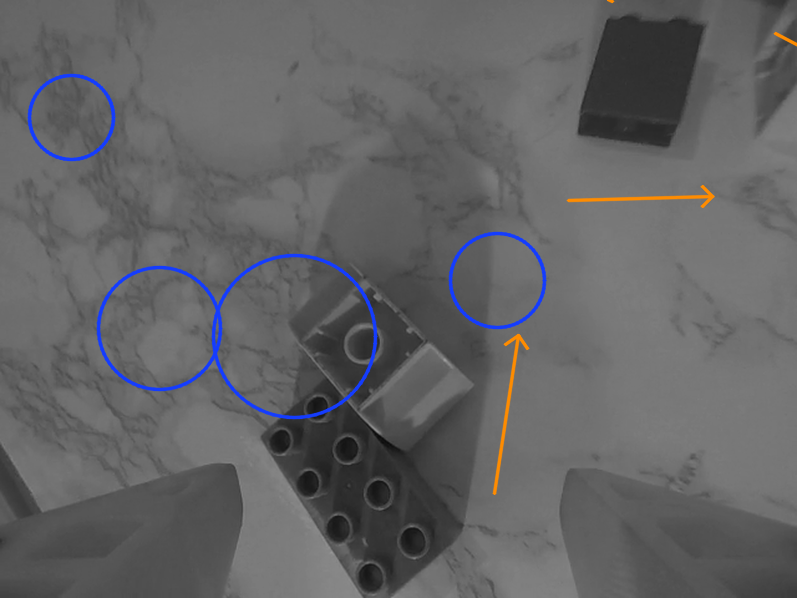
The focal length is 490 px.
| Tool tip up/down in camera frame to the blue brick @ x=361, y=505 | Down. |
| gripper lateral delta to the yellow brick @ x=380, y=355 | 0.7 centimeters left. |
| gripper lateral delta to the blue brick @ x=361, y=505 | 1.2 centimeters left. |
